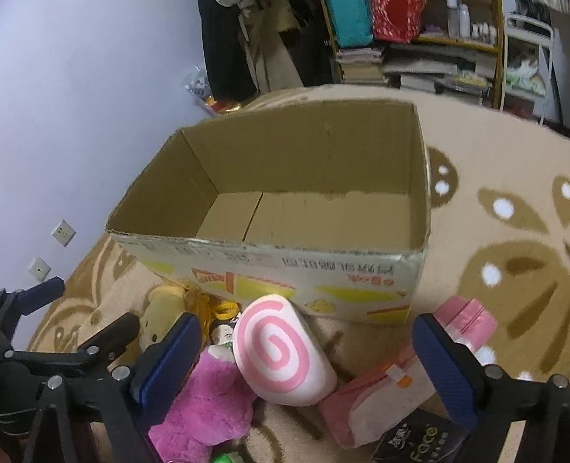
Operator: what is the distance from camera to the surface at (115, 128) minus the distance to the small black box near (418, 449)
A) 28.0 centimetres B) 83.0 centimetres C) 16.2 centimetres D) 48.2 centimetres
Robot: B) 83.0 centimetres
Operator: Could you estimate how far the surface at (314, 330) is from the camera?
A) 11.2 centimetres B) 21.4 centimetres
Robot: B) 21.4 centimetres
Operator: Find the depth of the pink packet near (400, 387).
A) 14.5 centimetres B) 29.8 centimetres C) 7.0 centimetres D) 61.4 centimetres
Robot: A) 14.5 centimetres
